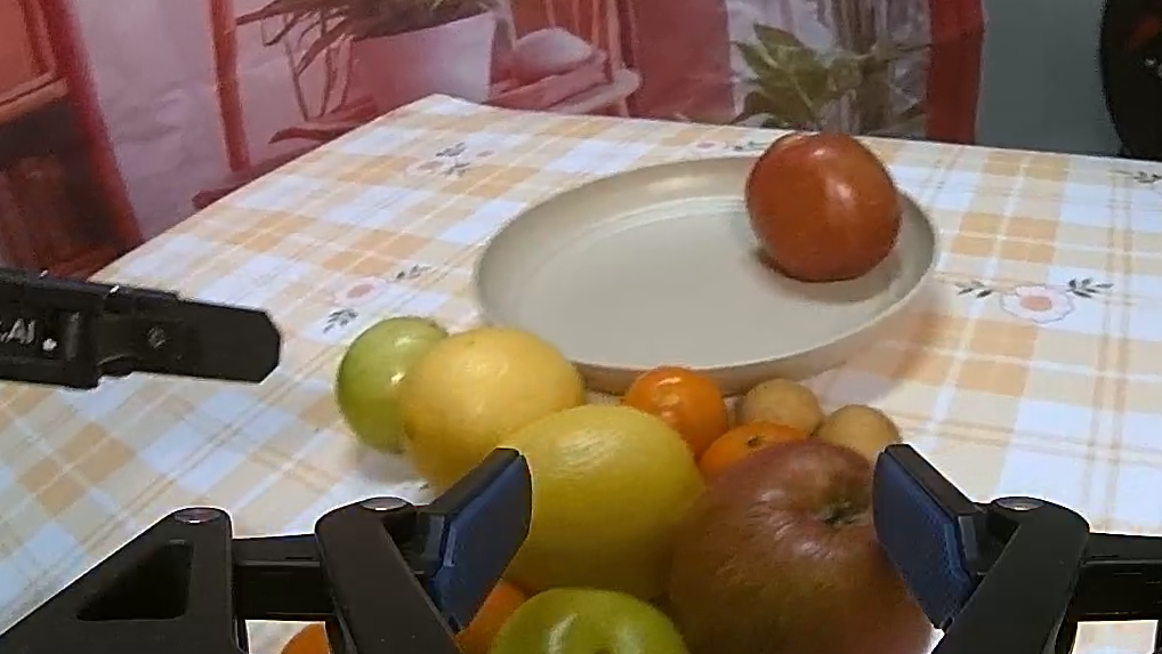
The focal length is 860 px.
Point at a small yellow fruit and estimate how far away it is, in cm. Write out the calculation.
Location: (781, 400)
Endpoints: (743, 397), (821, 412)
Size in pixels = sqrt((821 - 743)^2 + (412 - 397)^2) = 79 px
Actual size ≈ 2.5 cm
Distance from the camera = focal length * actual size / size in pixels = 860 * 2.5 / 79 = 27.2 cm
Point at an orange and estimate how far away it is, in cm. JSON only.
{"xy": [672, 394], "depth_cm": 24.8}
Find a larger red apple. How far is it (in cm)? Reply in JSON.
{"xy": [787, 595], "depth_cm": 16.0}
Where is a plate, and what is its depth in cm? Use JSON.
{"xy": [635, 271], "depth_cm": 39.1}
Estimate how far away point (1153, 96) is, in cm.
130.5
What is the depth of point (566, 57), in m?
0.836
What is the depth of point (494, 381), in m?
0.243
